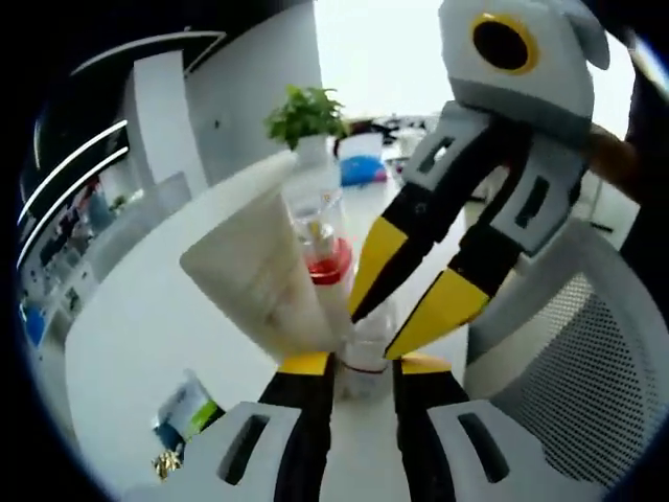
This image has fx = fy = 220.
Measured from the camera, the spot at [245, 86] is 180.0 cm away.
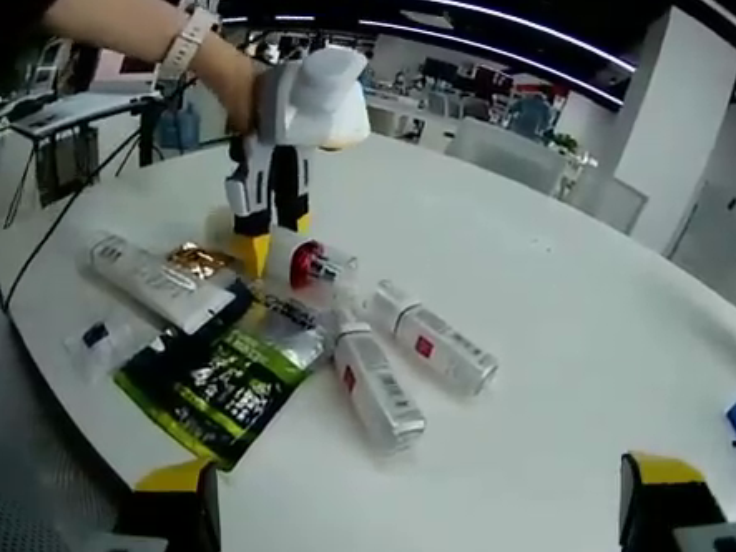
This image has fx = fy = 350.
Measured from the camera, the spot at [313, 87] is 20.1 cm away.
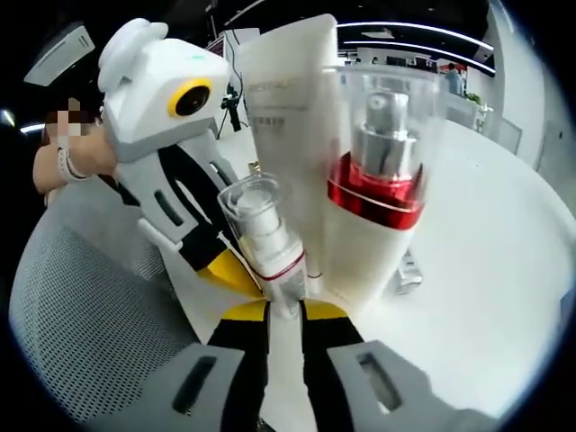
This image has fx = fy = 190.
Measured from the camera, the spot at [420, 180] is 5.1 cm away.
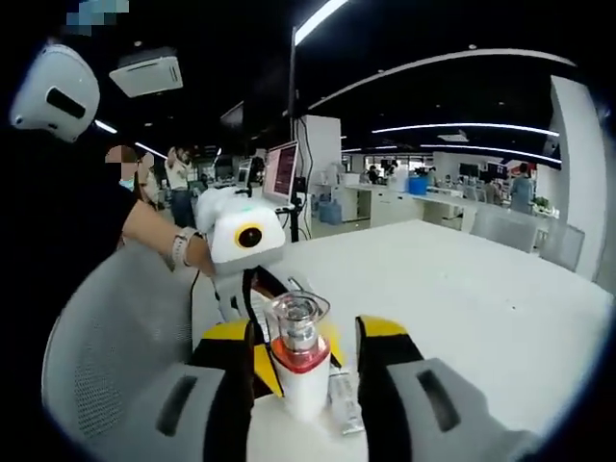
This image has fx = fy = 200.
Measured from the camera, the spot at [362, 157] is 516.3 cm away.
